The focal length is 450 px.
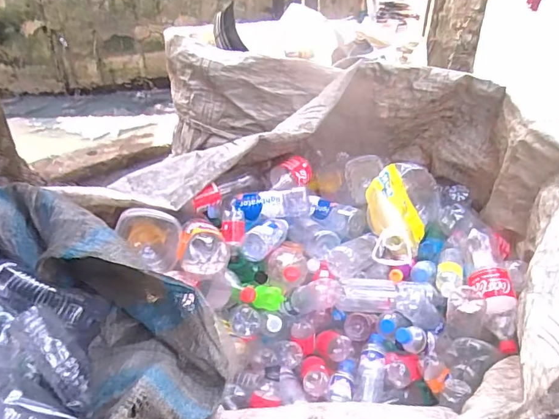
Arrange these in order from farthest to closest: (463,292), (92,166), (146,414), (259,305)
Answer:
(92,166)
(259,305)
(463,292)
(146,414)

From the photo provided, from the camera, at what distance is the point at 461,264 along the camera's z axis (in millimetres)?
1106

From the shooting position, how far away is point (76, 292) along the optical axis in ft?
2.499

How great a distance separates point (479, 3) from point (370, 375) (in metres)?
2.019

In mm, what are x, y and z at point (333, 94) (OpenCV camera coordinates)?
(156, -330, 1264)

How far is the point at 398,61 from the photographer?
1849 mm

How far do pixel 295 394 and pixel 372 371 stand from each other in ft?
0.529

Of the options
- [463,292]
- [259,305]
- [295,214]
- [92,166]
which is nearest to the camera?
[463,292]

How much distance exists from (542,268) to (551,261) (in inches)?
1.36

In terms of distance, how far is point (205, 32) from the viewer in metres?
2.000

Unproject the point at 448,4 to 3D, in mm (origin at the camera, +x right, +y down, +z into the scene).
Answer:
(854, -1036, 2188)

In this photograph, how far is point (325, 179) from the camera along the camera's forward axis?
147.7cm

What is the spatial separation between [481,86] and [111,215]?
3.449ft

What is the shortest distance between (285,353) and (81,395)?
1.326 ft

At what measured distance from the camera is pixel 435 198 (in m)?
1.285

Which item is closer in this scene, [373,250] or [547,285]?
[547,285]

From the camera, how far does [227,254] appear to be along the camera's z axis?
0.987 metres

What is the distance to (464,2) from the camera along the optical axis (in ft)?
7.089

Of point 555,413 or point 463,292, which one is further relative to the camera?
point 555,413

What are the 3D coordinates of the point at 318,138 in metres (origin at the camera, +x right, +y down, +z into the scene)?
(0.130, -0.232, 1.440)

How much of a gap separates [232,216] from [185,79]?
927mm

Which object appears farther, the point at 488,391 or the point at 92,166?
the point at 92,166

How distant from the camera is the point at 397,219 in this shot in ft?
3.430
